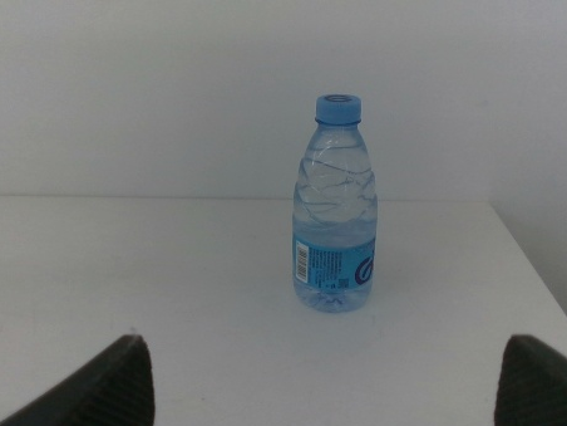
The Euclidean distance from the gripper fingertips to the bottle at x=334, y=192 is 11.6 inches.
